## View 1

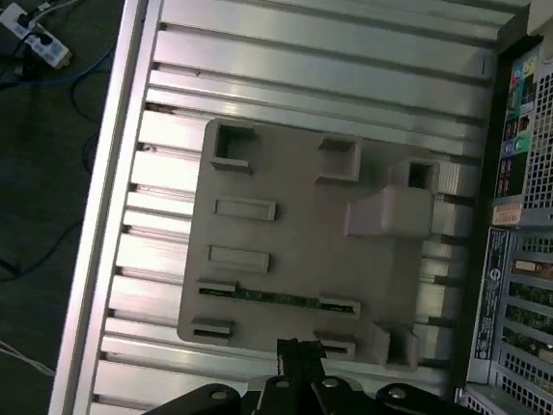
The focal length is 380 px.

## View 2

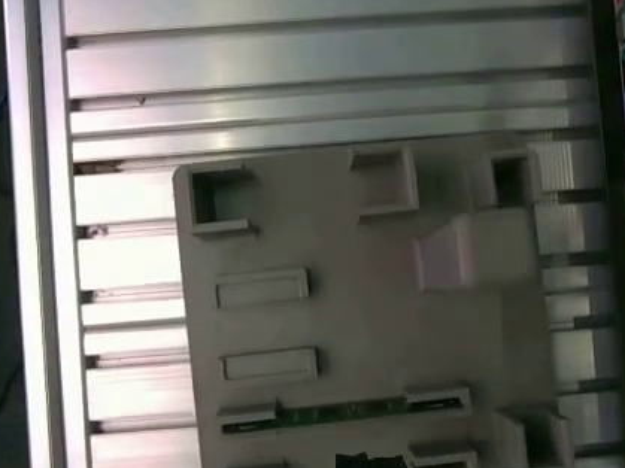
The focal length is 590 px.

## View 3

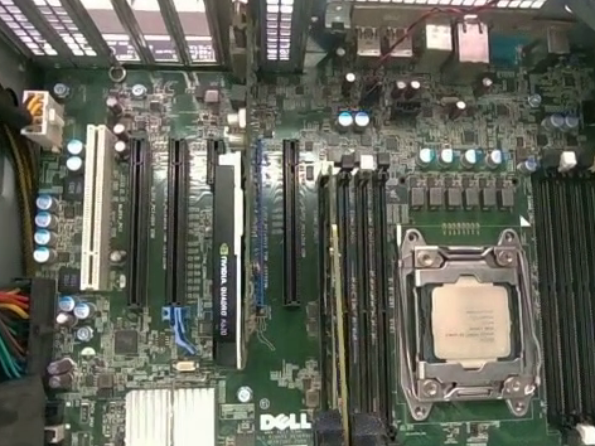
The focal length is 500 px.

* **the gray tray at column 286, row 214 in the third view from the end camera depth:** 0.356 meters.
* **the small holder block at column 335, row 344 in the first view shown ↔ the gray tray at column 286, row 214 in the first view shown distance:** 0.122 meters.
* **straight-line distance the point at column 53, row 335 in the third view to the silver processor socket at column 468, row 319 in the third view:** 0.216 meters.
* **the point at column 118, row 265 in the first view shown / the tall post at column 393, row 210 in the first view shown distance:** 0.261 meters.
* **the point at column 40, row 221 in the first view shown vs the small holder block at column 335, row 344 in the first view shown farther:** The point at column 40, row 221 in the first view shown.
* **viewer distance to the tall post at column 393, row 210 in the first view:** 0.221 meters.
